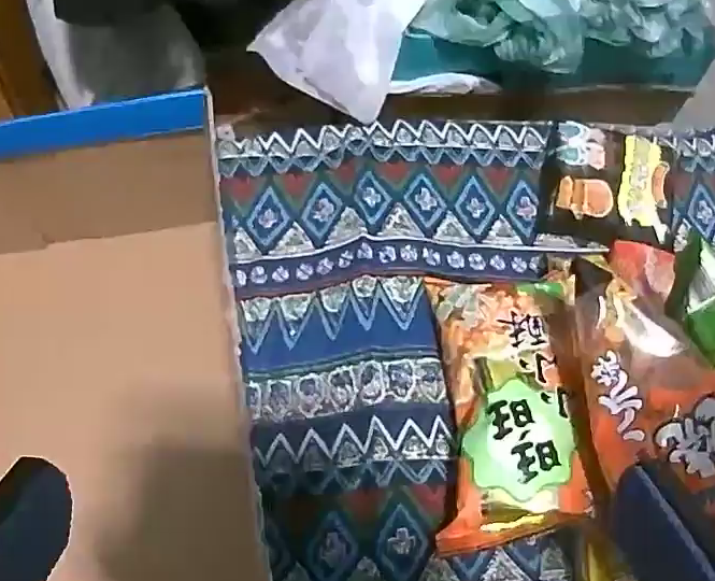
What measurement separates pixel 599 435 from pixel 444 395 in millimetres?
94

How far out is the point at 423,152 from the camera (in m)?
0.430

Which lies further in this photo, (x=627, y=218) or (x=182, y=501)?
(x=627, y=218)

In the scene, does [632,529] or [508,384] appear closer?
[632,529]

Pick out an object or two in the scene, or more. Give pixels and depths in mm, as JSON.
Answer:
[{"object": "orange packet", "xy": [509, 420], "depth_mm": 304}, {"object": "open cardboard box", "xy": [41, 366], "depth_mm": 361}, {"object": "black packet", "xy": [605, 183], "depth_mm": 407}, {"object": "blue patterned cloth", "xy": [342, 237], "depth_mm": 399}]

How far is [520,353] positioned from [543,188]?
144 mm

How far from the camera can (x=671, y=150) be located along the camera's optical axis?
416 millimetres

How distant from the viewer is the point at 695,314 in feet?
1.023

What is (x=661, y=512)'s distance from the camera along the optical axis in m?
0.088

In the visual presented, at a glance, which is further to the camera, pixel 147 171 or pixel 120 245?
pixel 120 245

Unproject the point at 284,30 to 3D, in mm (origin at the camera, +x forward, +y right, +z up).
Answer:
(570, -66, 238)

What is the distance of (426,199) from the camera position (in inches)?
16.30

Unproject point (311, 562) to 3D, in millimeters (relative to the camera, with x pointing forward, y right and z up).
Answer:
(312, -23, -137)

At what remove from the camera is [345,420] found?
34.5cm

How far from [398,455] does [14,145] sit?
0.266m

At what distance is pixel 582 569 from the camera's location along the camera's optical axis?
29.8cm

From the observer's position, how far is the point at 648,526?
9.1cm

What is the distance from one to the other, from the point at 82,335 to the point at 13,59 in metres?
0.550
